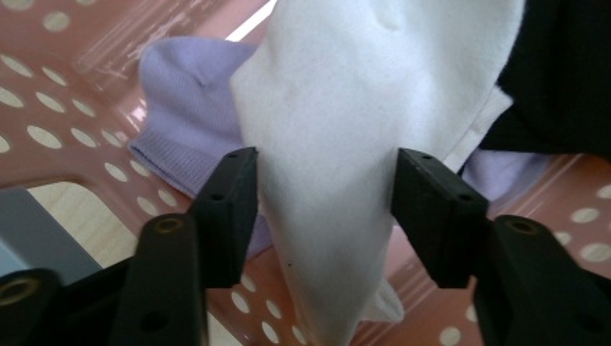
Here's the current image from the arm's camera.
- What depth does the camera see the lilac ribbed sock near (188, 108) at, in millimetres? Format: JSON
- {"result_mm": 129}
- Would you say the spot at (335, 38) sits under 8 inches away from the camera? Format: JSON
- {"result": true}
